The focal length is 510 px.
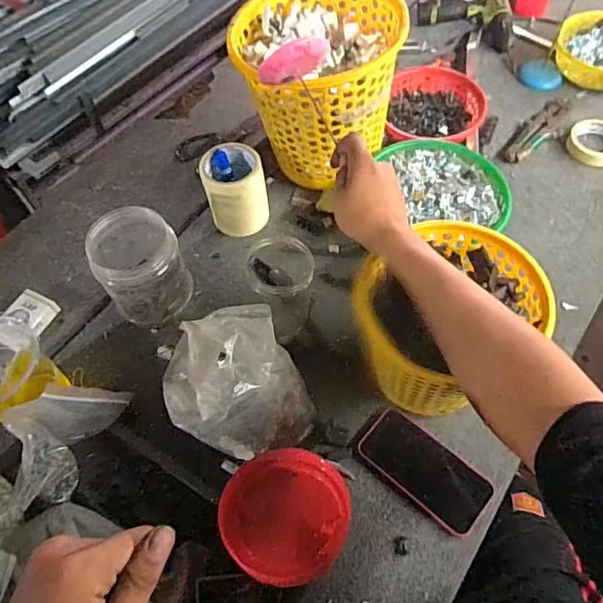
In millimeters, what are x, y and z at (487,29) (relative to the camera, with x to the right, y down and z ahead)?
(388, -569, 1063)

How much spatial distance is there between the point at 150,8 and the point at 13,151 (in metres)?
0.67

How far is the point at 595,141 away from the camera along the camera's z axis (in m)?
0.91

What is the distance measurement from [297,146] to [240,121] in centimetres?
23.2

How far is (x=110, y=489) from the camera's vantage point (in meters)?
0.60

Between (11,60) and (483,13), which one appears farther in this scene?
(11,60)

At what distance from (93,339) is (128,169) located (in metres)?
0.39

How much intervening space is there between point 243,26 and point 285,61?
0.23 meters

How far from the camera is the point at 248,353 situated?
550 millimetres

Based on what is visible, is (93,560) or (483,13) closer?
(93,560)

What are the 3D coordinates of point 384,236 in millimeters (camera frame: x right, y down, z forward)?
(86, -67, 525)

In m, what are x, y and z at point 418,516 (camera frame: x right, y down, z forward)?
(0.139, 0.256, 0.600)

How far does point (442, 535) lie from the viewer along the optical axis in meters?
0.59

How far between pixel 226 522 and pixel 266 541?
0.150ft

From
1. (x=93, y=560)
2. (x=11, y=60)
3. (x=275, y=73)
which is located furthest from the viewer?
(x=11, y=60)

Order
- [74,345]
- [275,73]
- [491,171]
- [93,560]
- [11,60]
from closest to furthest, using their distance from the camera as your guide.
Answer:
[93,560] < [275,73] < [74,345] < [491,171] < [11,60]

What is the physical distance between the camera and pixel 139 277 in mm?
656

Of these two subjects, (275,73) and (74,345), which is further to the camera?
(74,345)

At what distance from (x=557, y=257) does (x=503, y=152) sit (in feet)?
0.75

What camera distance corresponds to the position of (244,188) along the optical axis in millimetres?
774

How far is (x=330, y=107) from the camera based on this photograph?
698mm

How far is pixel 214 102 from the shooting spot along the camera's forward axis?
3.341ft

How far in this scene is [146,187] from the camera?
2.963 feet
